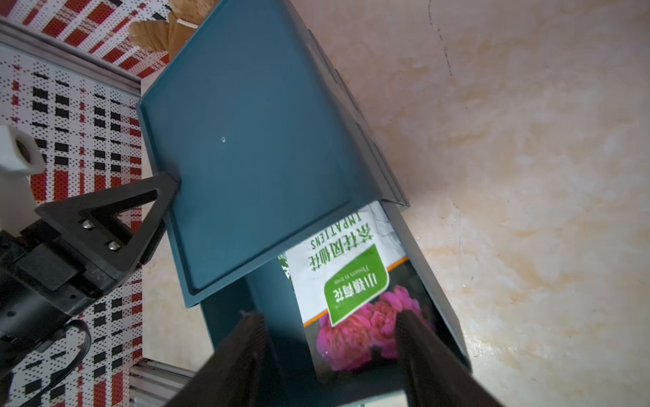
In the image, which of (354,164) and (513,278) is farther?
(513,278)

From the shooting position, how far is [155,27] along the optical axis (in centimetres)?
42.6

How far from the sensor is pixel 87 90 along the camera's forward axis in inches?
23.90

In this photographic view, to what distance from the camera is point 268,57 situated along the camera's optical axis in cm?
17.9

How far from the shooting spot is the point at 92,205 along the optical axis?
0.174 meters

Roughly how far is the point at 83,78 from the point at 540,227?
1.015 m

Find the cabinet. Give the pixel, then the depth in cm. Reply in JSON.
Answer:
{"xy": [254, 141], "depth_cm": 18.1}

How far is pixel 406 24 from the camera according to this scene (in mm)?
354

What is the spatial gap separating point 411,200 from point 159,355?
68.4cm

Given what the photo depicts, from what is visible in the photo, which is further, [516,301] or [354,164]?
[516,301]

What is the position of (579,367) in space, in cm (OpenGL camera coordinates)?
(28.3, -17.2, -25.3)

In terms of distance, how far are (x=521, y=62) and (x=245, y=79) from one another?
34.0cm

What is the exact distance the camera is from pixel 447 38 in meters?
0.328

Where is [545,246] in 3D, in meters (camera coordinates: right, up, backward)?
(0.263, -0.051, -0.272)

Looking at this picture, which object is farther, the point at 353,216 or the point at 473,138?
the point at 473,138

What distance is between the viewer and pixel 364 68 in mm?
378

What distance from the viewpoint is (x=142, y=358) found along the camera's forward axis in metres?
0.611

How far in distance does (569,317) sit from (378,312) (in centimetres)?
26.3
